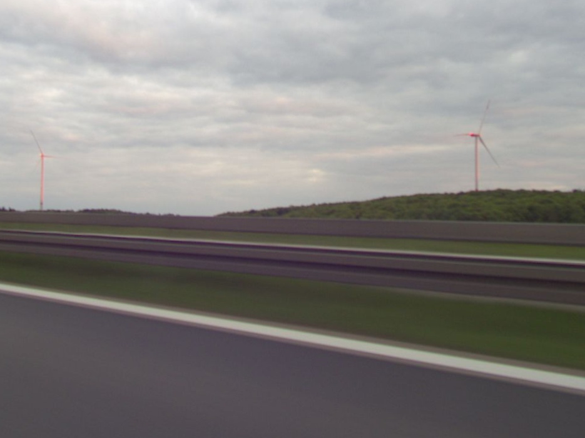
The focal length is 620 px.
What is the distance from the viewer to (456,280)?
21.6 ft

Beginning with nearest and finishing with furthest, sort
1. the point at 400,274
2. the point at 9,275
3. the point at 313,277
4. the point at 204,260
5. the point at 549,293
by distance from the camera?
1. the point at 549,293
2. the point at 400,274
3. the point at 313,277
4. the point at 204,260
5. the point at 9,275

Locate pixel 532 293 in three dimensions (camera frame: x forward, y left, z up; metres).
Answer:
(6.18, -2.18, -0.65)

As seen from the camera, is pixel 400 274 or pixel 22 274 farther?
pixel 22 274

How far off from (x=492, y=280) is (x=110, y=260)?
5606 mm

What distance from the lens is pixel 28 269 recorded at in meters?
11.2

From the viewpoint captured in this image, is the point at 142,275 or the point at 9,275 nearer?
the point at 142,275

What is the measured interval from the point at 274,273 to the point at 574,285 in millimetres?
3242

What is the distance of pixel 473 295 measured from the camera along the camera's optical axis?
267 inches

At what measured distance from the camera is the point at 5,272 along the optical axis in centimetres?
1117

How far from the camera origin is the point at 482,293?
6401 millimetres

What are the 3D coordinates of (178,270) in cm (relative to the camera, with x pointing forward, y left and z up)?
(1000, 186, -81)

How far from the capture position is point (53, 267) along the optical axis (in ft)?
36.4

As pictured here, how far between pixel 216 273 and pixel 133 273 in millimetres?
2056

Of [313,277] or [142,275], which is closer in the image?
[313,277]

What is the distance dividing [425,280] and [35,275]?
7.06 m

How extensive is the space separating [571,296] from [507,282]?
1.87 ft

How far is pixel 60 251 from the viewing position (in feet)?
33.3

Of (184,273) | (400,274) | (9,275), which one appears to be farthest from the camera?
(9,275)

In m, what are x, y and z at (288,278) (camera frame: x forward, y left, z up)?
(8.39, 0.07, -0.77)

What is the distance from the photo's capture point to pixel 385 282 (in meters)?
6.92

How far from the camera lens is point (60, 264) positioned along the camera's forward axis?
37.4 feet

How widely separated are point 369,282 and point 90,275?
5251 mm
